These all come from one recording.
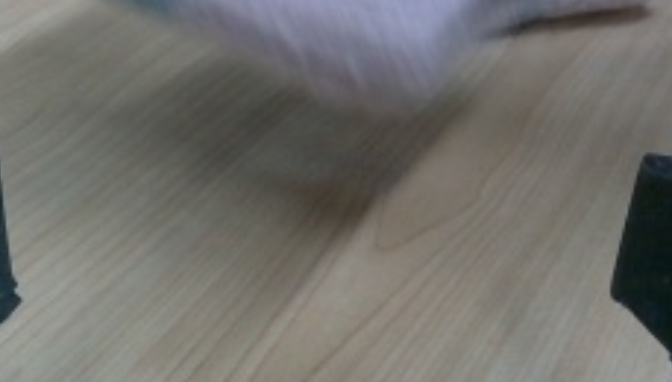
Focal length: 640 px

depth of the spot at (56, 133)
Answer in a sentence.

Relative to the camera, the spot at (56, 133) sits at a depth of 203 millimetres.

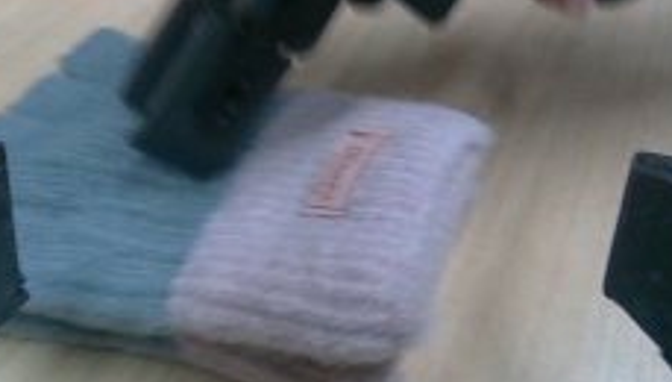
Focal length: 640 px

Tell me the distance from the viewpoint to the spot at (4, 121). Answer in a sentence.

The distance from the camera to the spot at (4, 121) is 197 millimetres.

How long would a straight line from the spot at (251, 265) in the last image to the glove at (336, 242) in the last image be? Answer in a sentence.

Going straight from the spot at (251, 265) in the last image to the glove at (336, 242) in the last image covers 19 millimetres.

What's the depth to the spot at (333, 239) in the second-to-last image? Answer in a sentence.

The image puts the spot at (333, 239) in the second-to-last image at a depth of 172 millimetres.

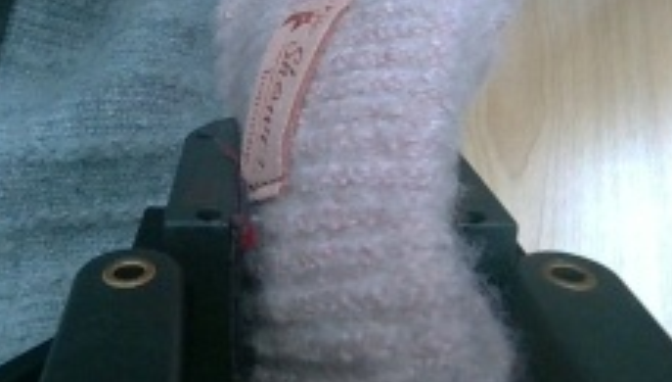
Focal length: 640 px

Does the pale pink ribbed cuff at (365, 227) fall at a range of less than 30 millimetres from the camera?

nope

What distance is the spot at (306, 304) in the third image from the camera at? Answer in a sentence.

Seen from the camera, the spot at (306, 304) in the third image lies at a depth of 79 millimetres.

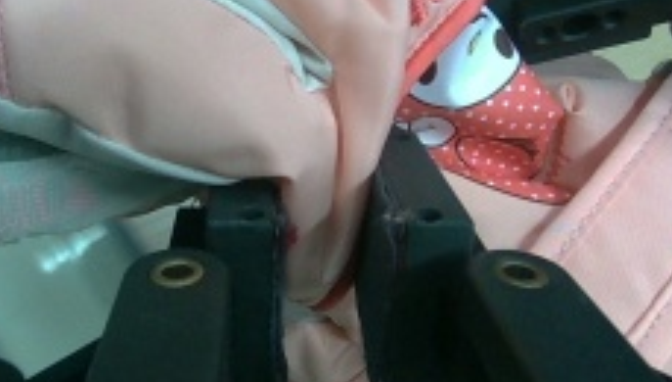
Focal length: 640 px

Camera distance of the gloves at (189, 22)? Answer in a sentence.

The range from the camera to the gloves at (189, 22) is 70 millimetres.

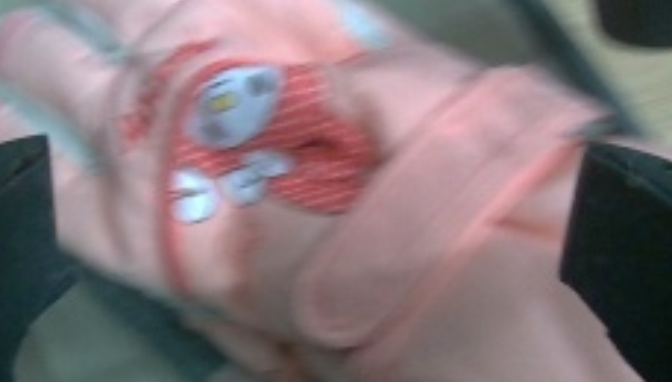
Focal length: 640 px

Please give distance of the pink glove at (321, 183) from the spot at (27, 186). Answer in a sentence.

The 3D distance between the pink glove at (321, 183) and the spot at (27, 186) comes to 75 millimetres.

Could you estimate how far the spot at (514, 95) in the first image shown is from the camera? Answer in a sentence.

The depth of the spot at (514, 95) in the first image shown is 220 millimetres.

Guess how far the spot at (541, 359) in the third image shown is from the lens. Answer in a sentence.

The spot at (541, 359) in the third image shown sits 69 millimetres from the camera.

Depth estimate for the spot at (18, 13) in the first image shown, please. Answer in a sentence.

Along the camera's viewing axis, the spot at (18, 13) in the first image shown is 266 millimetres out.

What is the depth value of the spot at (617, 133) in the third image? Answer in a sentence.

The camera's distance to the spot at (617, 133) in the third image comes out to 259 millimetres.

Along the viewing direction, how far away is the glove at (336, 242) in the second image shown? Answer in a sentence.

The glove at (336, 242) in the second image shown has a depth from the camera of 137 millimetres.

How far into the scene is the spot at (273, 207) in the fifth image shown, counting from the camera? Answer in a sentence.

The spot at (273, 207) in the fifth image shown lies at roughly 146 millimetres from the camera.

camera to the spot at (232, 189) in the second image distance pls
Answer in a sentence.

The estimated depth of the spot at (232, 189) in the second image from the camera is 158 millimetres.

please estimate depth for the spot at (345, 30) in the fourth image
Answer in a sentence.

Measured from the camera, the spot at (345, 30) in the fourth image is 80 millimetres away.

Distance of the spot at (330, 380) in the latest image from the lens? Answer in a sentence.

Looking through the camera, the spot at (330, 380) in the latest image is about 156 millimetres away.

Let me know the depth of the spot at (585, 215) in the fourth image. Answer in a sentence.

The spot at (585, 215) in the fourth image lies at roughly 94 millimetres from the camera.

